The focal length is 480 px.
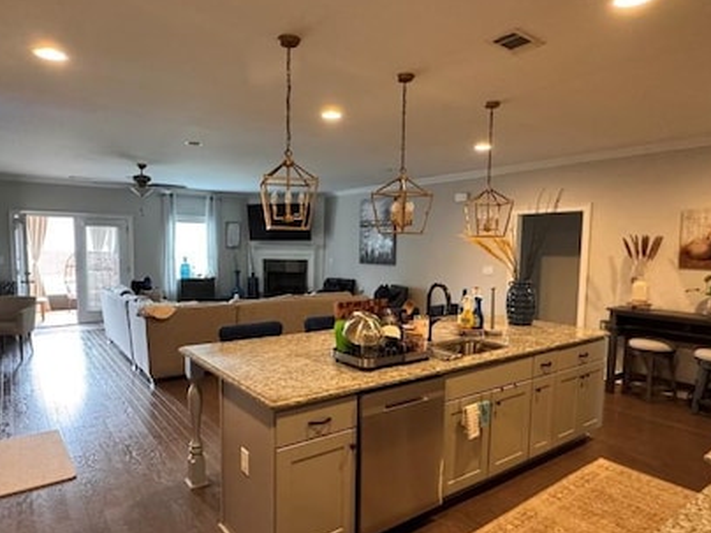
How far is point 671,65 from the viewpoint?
9.66ft

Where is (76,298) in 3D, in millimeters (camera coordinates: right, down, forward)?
(-5233, 610, 8719)

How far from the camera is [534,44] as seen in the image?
2.64m

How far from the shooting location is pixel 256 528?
2.19 meters

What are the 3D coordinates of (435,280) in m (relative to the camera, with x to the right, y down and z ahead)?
(1.25, 0.24, 7.64)

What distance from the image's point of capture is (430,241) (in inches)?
302

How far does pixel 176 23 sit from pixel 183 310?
3.45 meters

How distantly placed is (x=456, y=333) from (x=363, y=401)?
4.67 ft

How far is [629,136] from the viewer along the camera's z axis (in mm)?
4754

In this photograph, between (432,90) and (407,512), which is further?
(432,90)

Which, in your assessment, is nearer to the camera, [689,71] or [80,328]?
[689,71]

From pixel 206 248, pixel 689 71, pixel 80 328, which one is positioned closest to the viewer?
pixel 689 71

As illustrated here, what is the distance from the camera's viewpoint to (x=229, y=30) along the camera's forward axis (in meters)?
2.44

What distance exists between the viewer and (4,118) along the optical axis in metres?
4.16

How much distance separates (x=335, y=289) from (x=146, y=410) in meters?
5.34

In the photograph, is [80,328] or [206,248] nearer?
[80,328]

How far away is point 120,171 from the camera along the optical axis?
7171 millimetres

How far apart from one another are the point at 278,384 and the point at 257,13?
1729mm

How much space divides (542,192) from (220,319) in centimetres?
424

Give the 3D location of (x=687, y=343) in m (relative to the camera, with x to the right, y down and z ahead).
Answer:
(3.27, 0.78, 4.86)

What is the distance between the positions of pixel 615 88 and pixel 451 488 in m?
2.82

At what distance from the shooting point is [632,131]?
4538mm

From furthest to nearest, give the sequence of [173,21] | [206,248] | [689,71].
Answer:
[206,248] → [689,71] → [173,21]
